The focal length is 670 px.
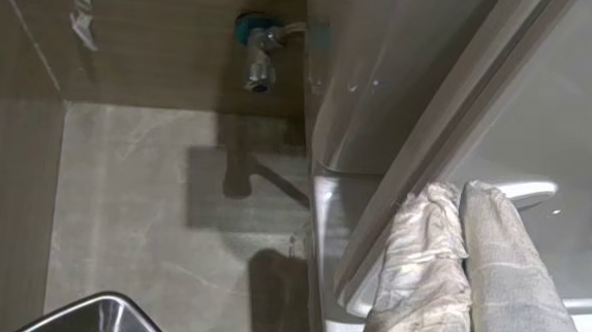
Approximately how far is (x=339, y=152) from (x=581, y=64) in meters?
0.20

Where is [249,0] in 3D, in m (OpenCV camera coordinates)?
(-0.042, -0.162, 0.702)

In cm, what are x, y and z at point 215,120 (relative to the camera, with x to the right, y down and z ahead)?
(-10.5, -6.0, 95.0)

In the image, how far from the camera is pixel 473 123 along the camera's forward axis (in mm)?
245

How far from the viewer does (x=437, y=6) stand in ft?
0.86

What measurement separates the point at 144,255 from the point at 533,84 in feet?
2.44

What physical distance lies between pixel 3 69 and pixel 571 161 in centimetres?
60.3

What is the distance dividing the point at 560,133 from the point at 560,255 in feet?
0.37

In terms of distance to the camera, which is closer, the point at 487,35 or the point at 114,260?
the point at 487,35

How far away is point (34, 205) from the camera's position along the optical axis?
0.82 m

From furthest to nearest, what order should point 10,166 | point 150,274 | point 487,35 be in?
point 150,274 → point 10,166 → point 487,35

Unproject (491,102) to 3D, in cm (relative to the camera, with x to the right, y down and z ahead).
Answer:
(6.9, -2.2, 23.4)

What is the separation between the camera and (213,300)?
0.87 meters

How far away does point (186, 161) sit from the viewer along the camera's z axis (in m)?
0.94

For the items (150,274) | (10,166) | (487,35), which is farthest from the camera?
(150,274)

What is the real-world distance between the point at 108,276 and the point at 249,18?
15.18 inches

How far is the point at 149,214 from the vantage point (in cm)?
92.2

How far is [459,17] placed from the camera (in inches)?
10.34

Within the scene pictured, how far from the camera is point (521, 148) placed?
26.1 centimetres

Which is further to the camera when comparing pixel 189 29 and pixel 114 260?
pixel 114 260

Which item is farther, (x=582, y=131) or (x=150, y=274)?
(x=150, y=274)

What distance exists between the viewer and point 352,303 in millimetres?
394

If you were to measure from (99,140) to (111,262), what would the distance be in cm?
16.3
